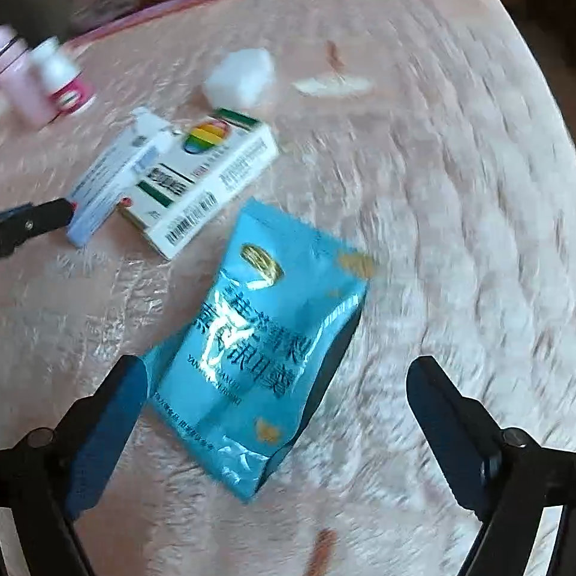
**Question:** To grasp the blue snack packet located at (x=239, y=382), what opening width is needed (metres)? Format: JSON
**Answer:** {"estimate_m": 0.065}

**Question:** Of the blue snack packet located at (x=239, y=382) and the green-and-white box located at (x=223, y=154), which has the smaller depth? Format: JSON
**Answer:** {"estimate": "blue snack packet"}

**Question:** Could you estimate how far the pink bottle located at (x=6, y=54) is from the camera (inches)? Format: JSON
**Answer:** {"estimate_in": 13.1}

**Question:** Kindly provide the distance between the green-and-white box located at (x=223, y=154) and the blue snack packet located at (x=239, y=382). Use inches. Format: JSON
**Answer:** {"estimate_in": 5.2}

